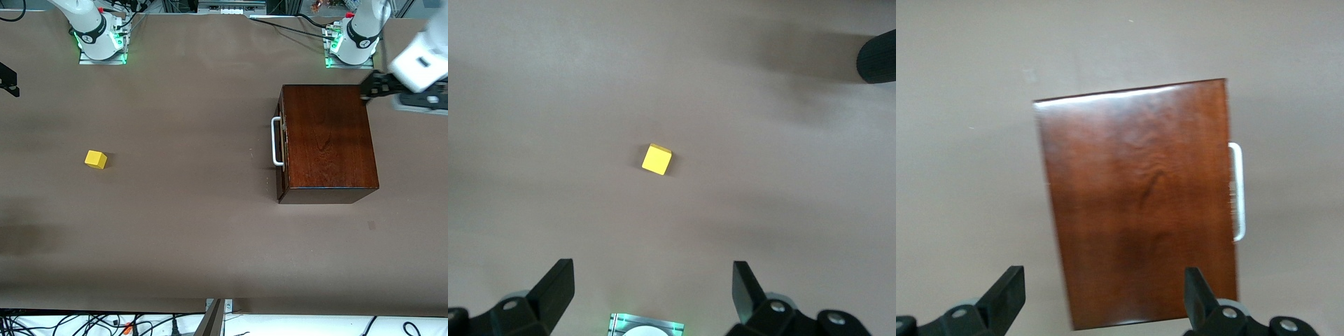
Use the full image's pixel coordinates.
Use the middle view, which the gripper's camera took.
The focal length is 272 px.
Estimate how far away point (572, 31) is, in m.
0.560
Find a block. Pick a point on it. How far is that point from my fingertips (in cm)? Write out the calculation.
Where the fingertips would meet: at (656, 267), depth ≈ 16.4 cm
Block: at (656, 159), depth ≈ 56.9 cm
Forward = object depth - fingertip depth = 56.9 - 16.4 = 40.5 cm
Right of the fingertips ≈ -2.4 cm
Down from the fingertips ≈ -8.0 cm
Distance = √(forward² + right² + down²) = √(40.5² + (-2.4)² + (-8.0)²) = 41.4 cm
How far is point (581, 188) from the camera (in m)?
0.635
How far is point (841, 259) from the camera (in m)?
0.678
